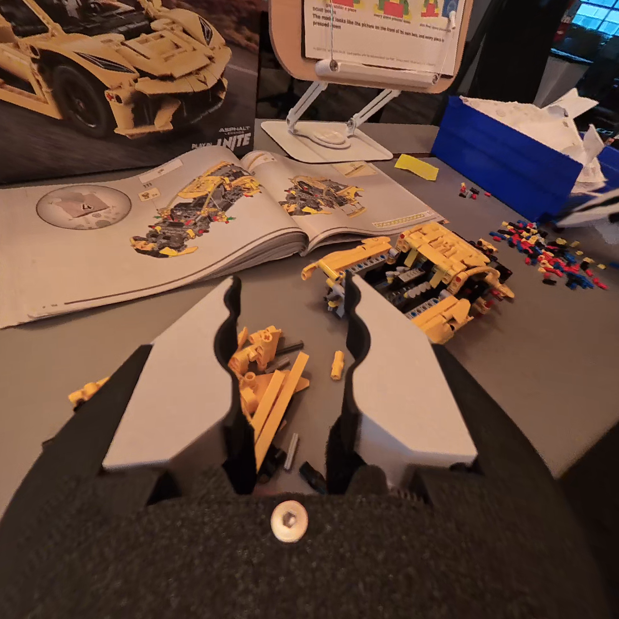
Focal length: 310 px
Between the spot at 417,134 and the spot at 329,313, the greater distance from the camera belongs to the spot at 417,134.
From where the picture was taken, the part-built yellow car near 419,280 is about 12 inches away.
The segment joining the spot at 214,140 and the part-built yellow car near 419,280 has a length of 13 inches.
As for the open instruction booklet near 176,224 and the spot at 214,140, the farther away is the spot at 214,140.
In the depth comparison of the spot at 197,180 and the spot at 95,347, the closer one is the spot at 95,347.
